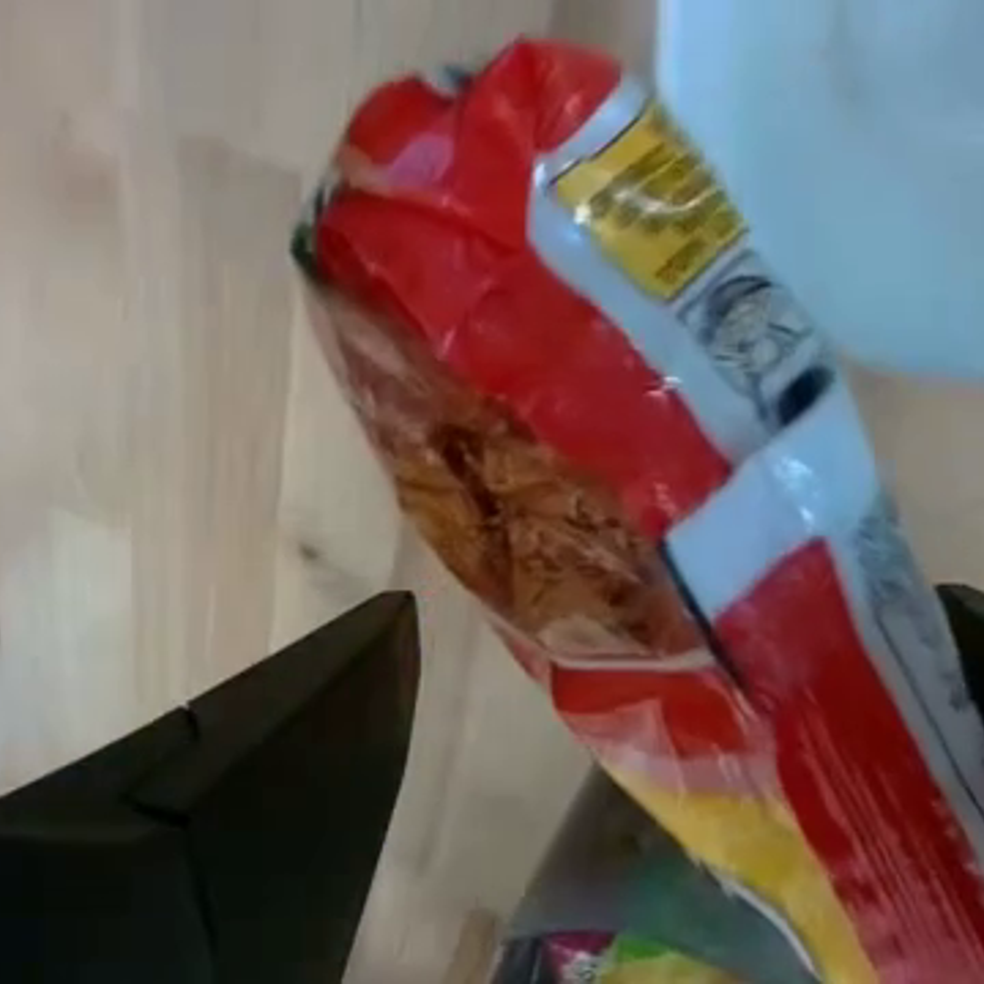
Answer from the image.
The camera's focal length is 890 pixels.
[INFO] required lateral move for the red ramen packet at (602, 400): left
